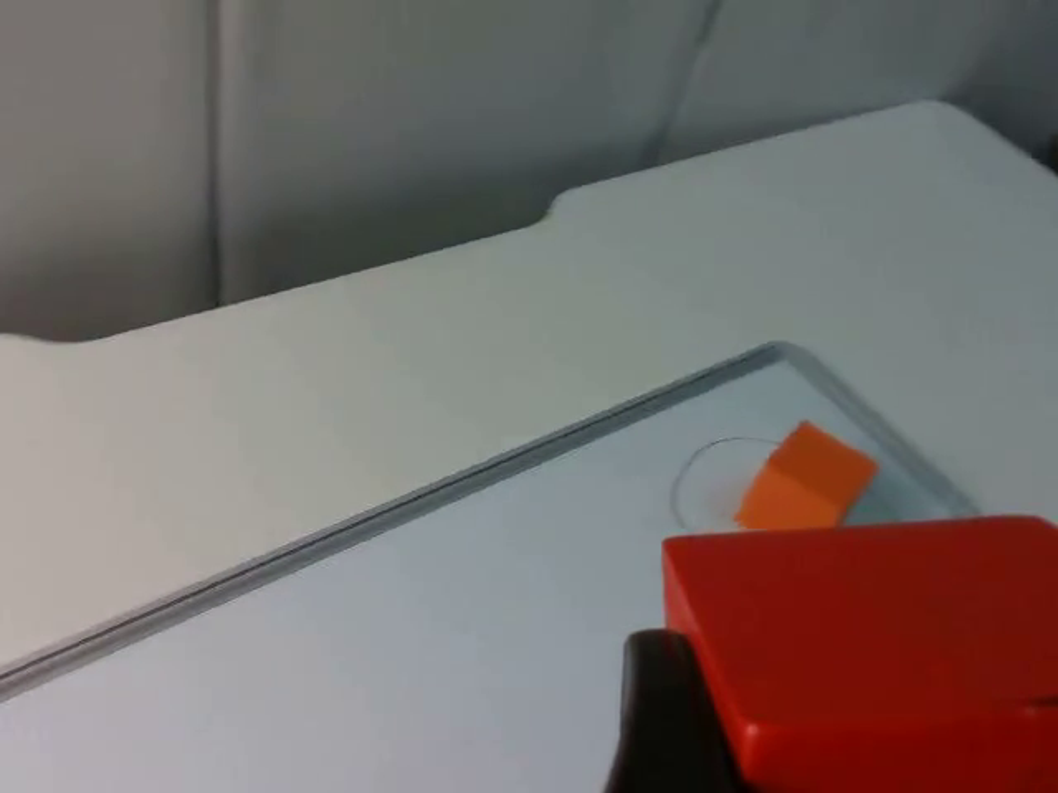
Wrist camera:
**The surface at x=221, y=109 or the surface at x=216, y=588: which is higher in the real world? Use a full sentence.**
Of the surface at x=221, y=109 and the surface at x=216, y=588, the surface at x=221, y=109 is higher.

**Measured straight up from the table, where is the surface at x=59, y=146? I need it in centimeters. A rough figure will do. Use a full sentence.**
Relative to the table, the height of the surface at x=59, y=146 is 10 cm.

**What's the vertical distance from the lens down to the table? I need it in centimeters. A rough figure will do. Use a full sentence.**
The lens's height over the table is 45 cm.

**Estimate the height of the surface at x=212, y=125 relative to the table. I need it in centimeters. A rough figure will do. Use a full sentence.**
Relative to the table, the height of the surface at x=212, y=125 is 10 cm.

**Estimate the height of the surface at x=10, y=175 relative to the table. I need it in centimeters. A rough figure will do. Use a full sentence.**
The surface at x=10, y=175 is 9 cm above the table.

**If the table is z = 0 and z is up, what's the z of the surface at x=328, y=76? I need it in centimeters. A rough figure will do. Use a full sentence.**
Relative to the table, the height of the surface at x=328, y=76 is 13 cm.

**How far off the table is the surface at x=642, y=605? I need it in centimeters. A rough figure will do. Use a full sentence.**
Relative to the table, the height of the surface at x=642, y=605 is 0 cm.

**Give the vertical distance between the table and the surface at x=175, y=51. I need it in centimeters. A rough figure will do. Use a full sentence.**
The surface at x=175, y=51 is 16 cm above the table.

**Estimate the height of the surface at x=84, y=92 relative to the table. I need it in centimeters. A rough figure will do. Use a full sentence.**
Relative to the table, the height of the surface at x=84, y=92 is 14 cm.

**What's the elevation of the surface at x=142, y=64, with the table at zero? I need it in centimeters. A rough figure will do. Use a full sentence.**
Relative to the table, the height of the surface at x=142, y=64 is 15 cm.

